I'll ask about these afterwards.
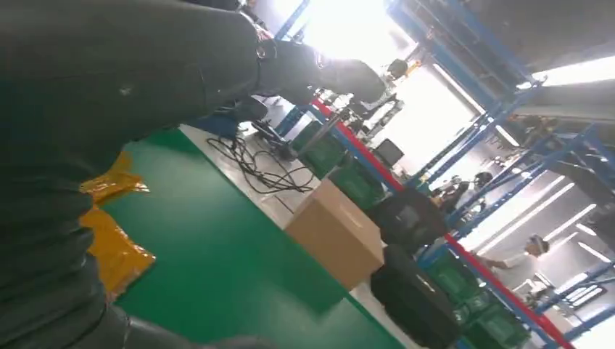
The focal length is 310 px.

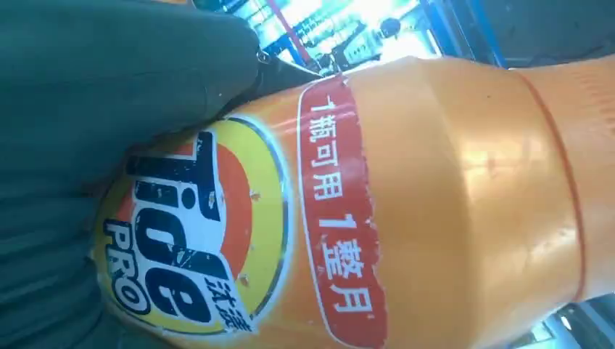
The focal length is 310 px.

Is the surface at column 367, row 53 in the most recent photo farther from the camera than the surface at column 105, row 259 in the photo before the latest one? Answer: Yes.
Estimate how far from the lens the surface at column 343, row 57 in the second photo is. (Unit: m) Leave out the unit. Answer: 2.91
